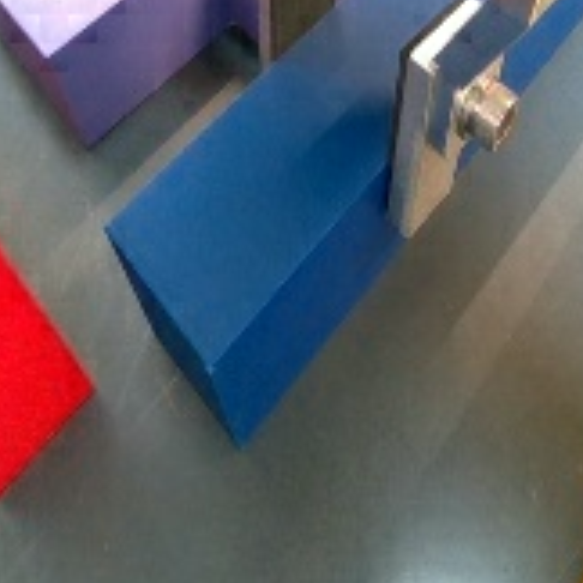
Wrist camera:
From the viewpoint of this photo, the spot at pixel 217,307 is 128 mm away.
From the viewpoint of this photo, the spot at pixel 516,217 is 161 mm away.
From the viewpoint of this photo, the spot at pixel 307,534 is 132 mm away.
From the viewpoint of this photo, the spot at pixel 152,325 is 153 mm away.
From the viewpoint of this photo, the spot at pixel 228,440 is 145 mm away.
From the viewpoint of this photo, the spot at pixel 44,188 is 179 mm away.
